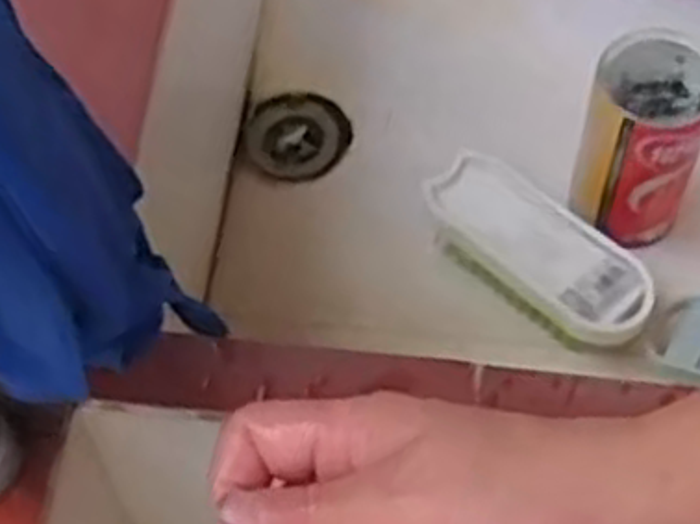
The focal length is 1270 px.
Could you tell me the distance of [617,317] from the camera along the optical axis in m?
0.686

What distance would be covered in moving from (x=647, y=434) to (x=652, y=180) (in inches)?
15.39

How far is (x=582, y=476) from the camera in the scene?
0.322 m

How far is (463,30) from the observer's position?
84.4 centimetres

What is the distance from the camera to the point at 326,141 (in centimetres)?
80.4

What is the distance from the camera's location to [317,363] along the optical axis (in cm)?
51.8

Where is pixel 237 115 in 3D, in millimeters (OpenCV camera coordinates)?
(-71, -93, 810)

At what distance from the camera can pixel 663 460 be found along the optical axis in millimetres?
323

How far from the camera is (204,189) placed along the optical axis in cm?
77.0

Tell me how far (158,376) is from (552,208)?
28.4 centimetres

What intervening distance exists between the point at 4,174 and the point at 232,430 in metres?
0.105

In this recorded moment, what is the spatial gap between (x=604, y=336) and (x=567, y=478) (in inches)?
15.18

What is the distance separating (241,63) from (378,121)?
0.099m

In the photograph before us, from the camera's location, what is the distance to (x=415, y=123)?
2.631 ft

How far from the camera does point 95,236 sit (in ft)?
1.441

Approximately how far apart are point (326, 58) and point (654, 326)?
0.921 ft

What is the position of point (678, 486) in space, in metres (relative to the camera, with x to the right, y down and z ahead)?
(0.083, 0.057, 0.322)

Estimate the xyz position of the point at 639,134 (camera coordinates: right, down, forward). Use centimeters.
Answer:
(15.1, -6.6, 66.5)
